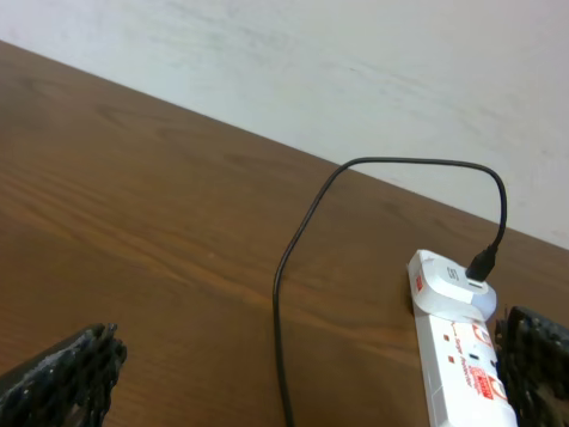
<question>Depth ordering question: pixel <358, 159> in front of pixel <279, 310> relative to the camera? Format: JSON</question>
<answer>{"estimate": false}</answer>
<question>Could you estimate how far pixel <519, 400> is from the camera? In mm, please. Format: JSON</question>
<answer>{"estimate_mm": 84}</answer>
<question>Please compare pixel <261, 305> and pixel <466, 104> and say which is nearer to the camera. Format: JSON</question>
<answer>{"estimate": "pixel <261, 305>"}</answer>
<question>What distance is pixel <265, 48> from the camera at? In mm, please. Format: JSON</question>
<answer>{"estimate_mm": 558}</answer>
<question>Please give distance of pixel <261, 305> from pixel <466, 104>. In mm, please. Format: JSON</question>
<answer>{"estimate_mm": 422}</answer>
